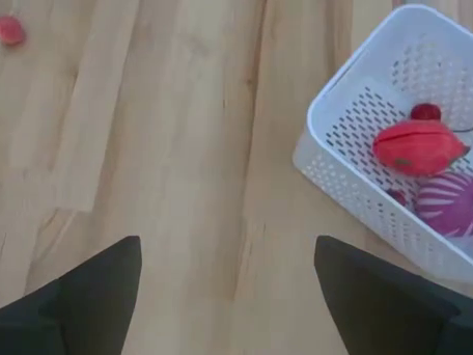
### Report the horizontal and vertical correction that brings the gripper in line with the basket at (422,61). Use inches.
right: 7.2 inches, then up: 2.3 inches

### How big a vertical shift, in the tool frame, aims the gripper at the red fruit at (426,110) (inches)?
up: 0.6 inches

### how far ahead along the gripper direction is the toy at (454,206)
Use inches.
5.8 inches

### Gripper needs to go left or right to reach the red fruit at (426,110)?
right

### How big is the sideways gap from the hand to the toy at (454,206), and which way (inches)?
right: 7.5 inches

### how far is the red fruit at (426,110) in front of gripper along the direction its pointing
Use inches.
8.6 inches

